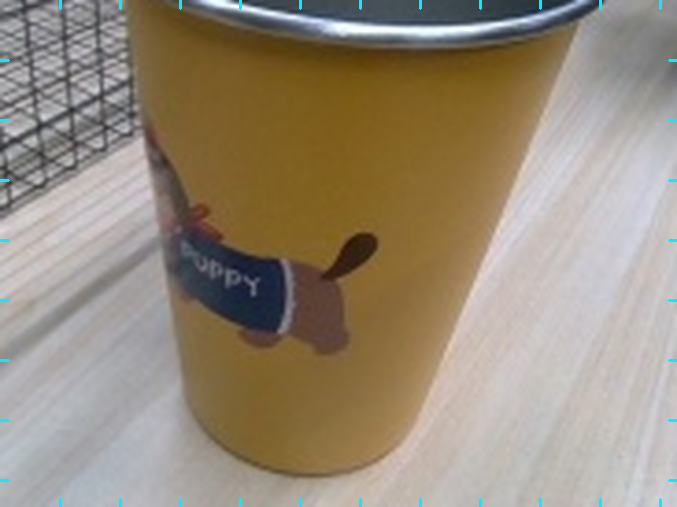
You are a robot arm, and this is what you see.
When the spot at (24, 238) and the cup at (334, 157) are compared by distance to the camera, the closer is the cup at (334, 157).
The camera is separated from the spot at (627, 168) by 0.29 m.
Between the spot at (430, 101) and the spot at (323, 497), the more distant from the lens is the spot at (323, 497).
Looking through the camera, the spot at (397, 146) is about 0.12 m away.
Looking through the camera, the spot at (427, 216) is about 0.13 m away.
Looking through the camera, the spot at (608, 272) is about 0.25 m away.
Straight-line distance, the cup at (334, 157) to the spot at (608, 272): 0.15 m.
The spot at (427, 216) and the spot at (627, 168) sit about 0.19 m from each other.
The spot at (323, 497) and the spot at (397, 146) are 0.09 m apart.
